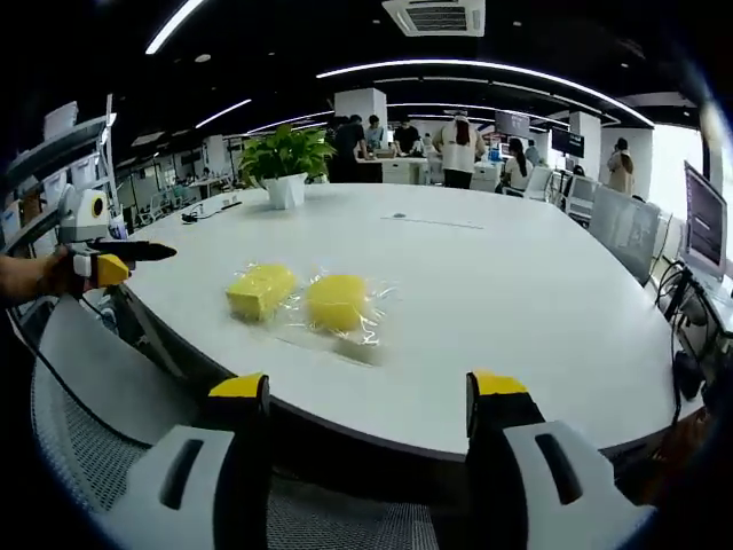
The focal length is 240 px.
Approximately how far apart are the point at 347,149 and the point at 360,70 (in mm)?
2143

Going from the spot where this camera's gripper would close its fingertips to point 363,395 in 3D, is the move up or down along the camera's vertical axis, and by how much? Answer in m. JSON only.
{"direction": "down", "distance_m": 0.065}

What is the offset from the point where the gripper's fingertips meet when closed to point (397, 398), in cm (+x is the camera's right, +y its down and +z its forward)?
(1.7, 6.6, 7.8)

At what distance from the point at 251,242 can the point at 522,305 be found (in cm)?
61.7

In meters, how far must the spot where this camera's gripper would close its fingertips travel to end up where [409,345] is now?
0.145

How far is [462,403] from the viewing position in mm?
190

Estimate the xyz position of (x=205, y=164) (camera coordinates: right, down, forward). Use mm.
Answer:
(-4197, -2733, 4738)

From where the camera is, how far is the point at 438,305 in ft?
1.067

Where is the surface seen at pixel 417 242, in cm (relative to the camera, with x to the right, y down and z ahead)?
(10.7, -6.1, 51.7)

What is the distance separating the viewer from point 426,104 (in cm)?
502.1

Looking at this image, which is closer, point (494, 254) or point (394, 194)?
point (494, 254)

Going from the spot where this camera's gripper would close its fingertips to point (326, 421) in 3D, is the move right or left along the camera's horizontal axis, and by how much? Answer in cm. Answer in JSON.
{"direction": "left", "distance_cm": 4.9}

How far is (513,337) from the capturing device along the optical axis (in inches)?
10.04

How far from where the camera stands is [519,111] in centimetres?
440.9

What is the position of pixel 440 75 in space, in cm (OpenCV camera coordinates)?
(147.7, -401.8, 358.6)

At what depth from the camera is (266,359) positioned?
0.821 feet

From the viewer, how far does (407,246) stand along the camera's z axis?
501 mm

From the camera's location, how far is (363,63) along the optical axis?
3.062 metres

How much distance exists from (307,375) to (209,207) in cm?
132.1

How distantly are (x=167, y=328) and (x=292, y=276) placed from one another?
0.245m

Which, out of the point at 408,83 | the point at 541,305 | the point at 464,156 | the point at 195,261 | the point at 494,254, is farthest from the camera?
the point at 408,83

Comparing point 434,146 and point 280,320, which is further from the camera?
point 434,146

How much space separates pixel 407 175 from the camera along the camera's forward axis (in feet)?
10.249

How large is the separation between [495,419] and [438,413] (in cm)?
15.1

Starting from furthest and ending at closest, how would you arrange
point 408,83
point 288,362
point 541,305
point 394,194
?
point 408,83, point 394,194, point 541,305, point 288,362

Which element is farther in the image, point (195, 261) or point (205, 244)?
point (205, 244)

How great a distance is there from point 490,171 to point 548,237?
2.761 metres
